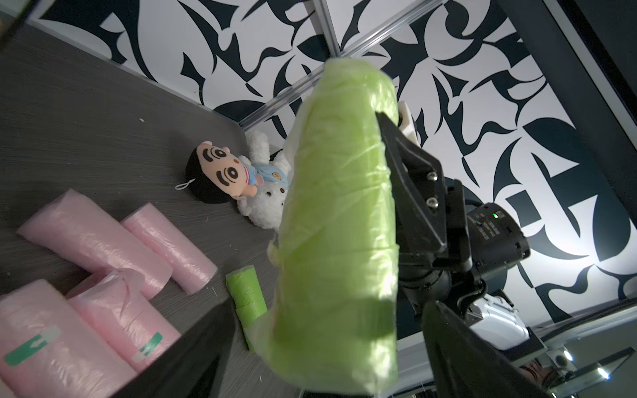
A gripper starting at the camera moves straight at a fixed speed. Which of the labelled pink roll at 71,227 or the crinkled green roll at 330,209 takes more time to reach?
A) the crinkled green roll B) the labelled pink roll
B)
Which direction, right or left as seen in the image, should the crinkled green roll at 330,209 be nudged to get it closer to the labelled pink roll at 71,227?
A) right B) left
B)
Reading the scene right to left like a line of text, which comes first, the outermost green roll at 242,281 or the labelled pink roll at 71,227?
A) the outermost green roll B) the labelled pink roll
A)
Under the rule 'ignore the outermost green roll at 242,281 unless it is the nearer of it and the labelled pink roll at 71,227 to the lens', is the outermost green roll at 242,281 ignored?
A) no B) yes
B)
